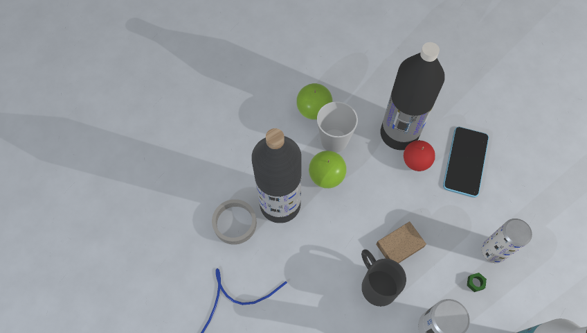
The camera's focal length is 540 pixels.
**Question:** I'd like to know the distance between the phone @ 466,161 and the nut @ 480,279.
**Answer:** roughly 25.8 centimeters

**Question:** The bottle @ 412,97 and the point at 330,52: distance?
**Answer:** It comes to 36.7 centimeters.

**Question:** Please determine how far apart the point at 246,304 and the point at 61,331 are.
**Answer:** Roughly 36.1 centimeters.

**Question:** Distance of the phone @ 466,161 from the lens?
**Answer:** 117.8 centimeters, roughly.

**Question:** Find which of the point at 246,304 and the point at 468,48 lies farther from the camera.
**Answer:** The farther one is the point at 468,48.

